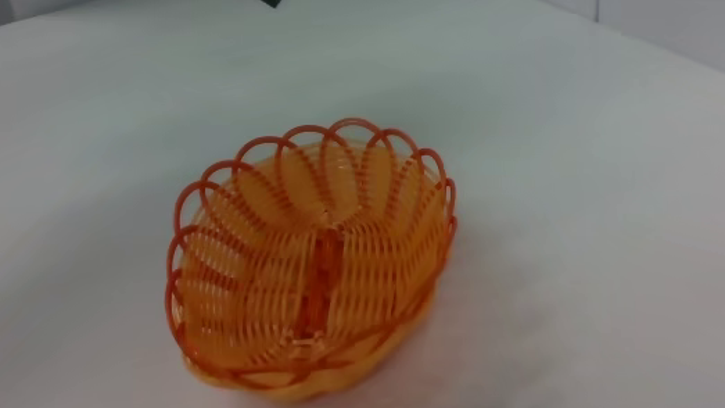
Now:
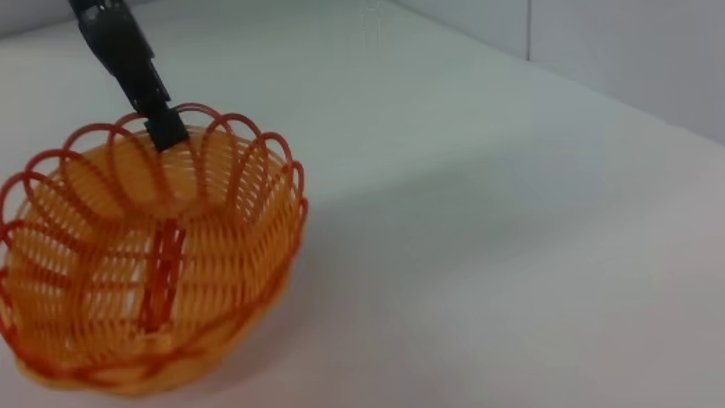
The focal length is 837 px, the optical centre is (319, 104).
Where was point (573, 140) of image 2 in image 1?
[647, 101]
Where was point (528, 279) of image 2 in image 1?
[607, 239]
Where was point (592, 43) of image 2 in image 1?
[666, 1]
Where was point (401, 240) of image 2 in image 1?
[473, 201]
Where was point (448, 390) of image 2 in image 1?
[529, 347]
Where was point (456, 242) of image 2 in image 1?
[530, 202]
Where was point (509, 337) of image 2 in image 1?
[590, 296]
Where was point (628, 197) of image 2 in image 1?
[708, 157]
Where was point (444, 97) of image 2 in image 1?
[510, 60]
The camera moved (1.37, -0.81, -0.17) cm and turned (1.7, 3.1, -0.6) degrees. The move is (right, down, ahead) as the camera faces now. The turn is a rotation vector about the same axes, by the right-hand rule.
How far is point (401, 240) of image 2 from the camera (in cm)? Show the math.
In image 1: (473, 201)
Lens distortion: small
Without the rotation = (473, 201) rotated by (-1.7, -3.1, 0.6) degrees = (426, 227)
Parallax in x = 426 − 401 = 25 px
Pixels from centre = 426 − 319 = 107 px
Depth = (focal length × move right − pixels from centre × move ahead) ÷ parallax = (837 × 1.37 − 107 × (-0.17)) ÷ 25 = (1146.69 − (-18.19)) ÷ 25 = 1164.88 ÷ 25 = 46.6 cm
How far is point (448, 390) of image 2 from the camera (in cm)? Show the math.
In image 1: (529, 347)
Lens distortion: small
Without the rotation = (529, 347) rotated by (-1.7, -3.1, 0.6) degrees = (480, 373)
Parallax in x = 480 − 448 = 32 px
Pixels from centre = 480 − 319 = 161 px
Depth = (focal length × move right − pixels from centre × move ahead) ÷ parallax = (837 × 1.37 − 161 × (-0.17)) ÷ 32 = (1146.69 − (-27.37)) ÷ 32 = 1174.06 ÷ 32 = 36.7 cm
